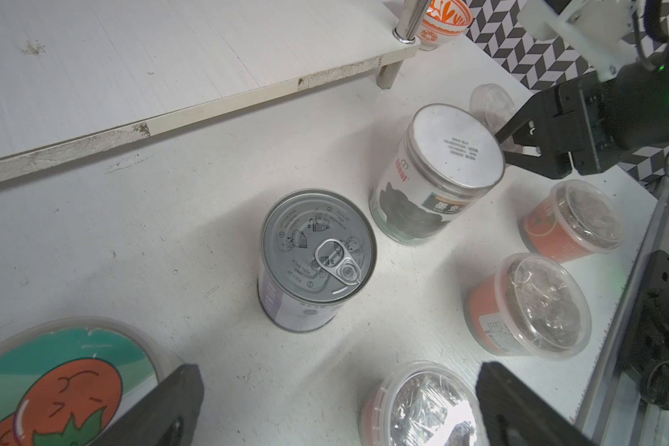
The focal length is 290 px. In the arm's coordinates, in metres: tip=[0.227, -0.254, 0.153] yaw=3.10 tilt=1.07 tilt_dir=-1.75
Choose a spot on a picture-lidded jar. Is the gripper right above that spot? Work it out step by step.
Picture-lidded jar: pixel (35, 380)
Going straight down, the gripper lands at: (278, 388)
Offset right in the image ≈ -0.106 m
Offset up in the image ≈ -0.001 m
Image right, in the arm's axes = (cos(yaw), sin(yaw)) = (cos(3.10), sin(3.10)) = (-0.999, 0.042)
Image up, in the arm's axes = (-sin(yaw), cos(yaw)) = (-0.042, -0.999)
Move = offset right × image right + offset up × image up = -0.106 × (-0.999, 0.042) + (-0.001) × (-0.042, -0.999) = (0.106, -0.003) m
Target = tip + move = (0.227, -0.254) + (0.106, -0.003) = (0.333, -0.257) m
Distance to move = √(0.106² + (-0.003)²) = 0.106 m
Lined up (within 0.02 m)? 0.106 ≥ 0.02, so no
